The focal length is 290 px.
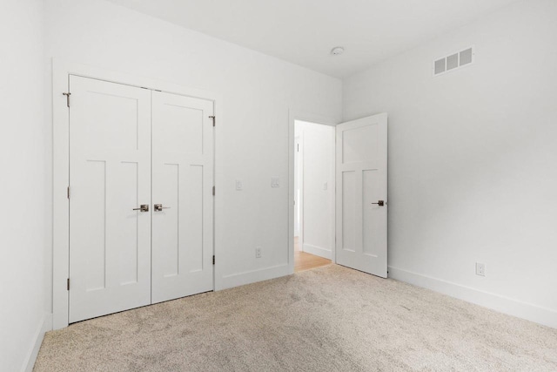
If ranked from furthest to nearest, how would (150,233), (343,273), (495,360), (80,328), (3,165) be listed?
(343,273) > (150,233) > (80,328) > (495,360) > (3,165)

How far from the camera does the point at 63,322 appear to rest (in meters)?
2.28

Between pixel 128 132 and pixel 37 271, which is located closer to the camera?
pixel 37 271

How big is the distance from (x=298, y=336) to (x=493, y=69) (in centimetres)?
292

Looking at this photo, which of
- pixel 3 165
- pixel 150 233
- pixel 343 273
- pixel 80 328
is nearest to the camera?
pixel 3 165

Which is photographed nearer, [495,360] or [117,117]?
[495,360]

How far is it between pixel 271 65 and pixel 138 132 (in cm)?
178

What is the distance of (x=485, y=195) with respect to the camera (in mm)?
2730

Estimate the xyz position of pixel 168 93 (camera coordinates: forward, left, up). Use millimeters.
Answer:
(2789, 1066, 893)

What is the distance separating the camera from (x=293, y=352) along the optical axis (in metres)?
1.94

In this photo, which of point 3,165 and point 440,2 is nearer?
point 3,165

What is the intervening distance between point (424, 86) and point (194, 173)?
2704 millimetres

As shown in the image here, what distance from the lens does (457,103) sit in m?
2.93

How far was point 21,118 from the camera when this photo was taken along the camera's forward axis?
1.62 m

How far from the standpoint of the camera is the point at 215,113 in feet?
10.1

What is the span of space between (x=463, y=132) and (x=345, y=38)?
5.11ft

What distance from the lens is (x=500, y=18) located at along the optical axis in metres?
2.61

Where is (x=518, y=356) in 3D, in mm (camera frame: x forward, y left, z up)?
(1901, -1582, -1126)

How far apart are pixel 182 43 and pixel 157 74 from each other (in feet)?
1.40

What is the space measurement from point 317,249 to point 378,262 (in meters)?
1.29

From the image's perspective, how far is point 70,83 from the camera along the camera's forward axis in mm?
2328

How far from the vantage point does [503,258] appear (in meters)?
2.61

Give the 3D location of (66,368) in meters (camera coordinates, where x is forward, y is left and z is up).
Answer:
(1.78, 1.31, -1.13)
